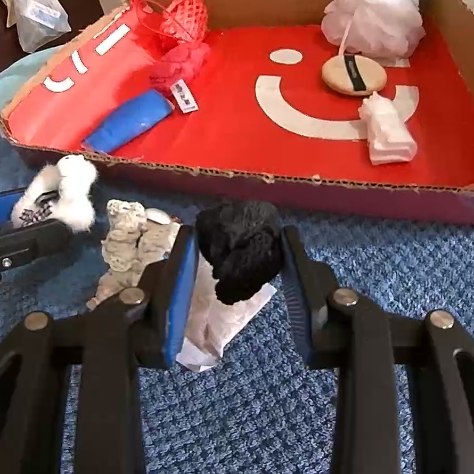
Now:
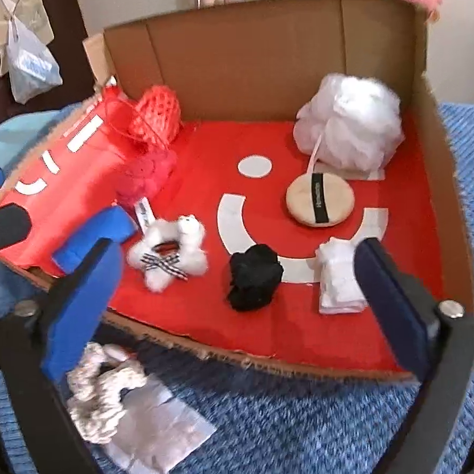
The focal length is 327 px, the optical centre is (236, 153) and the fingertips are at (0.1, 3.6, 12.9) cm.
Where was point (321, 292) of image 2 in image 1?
[370, 141]
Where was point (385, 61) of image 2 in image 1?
out of view
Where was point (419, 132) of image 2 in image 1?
[440, 25]
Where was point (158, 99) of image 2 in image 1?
[187, 4]
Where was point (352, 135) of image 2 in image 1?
[379, 20]
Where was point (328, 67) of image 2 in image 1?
out of view
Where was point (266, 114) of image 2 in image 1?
[291, 18]
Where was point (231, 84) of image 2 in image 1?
out of view
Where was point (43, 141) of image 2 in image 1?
[71, 43]
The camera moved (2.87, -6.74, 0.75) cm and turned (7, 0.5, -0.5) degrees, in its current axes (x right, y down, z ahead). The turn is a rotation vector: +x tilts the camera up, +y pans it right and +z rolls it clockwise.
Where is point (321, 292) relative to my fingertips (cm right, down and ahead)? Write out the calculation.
Same point in image 1: (370, 141)
Lens distortion: too large to triangulate
Depth ≈ 17.8 cm
Right of the camera ≈ 5.1 cm
Down from the camera ≈ 8.3 cm
Offset = (right, down, depth) − fingertips = (5.1, 8.3, 17.8) − (0.1, 3.6, 12.9) = (5.0, 4.7, 4.9) cm
Between the fingers? no
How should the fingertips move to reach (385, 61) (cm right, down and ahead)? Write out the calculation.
Same point in image 1: out of view, so can't triangulate
Depth ≈ 27.5 cm
Right of the camera ≈ 14.0 cm
Down from the camera ≈ -8.6 cm
Offset = (right, down, depth) − fingertips = (14.0, -8.6, 27.5) − (0.1, 3.6, 12.9) = (13.9, -12.2, 14.6) cm
Between the fingers? no
